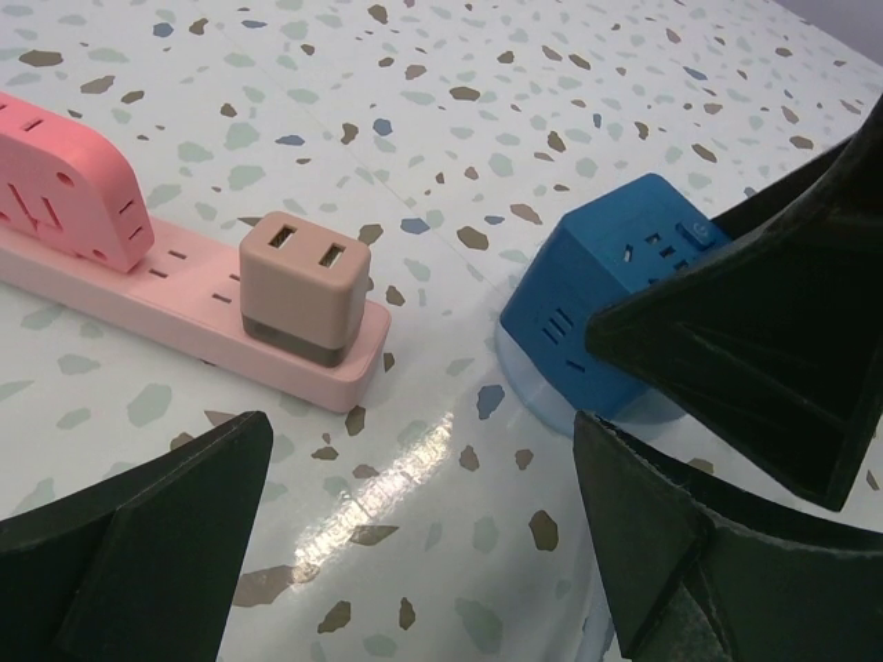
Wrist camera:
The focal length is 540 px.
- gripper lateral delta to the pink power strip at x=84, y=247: Left by 12.8 cm.
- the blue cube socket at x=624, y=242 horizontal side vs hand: Right.
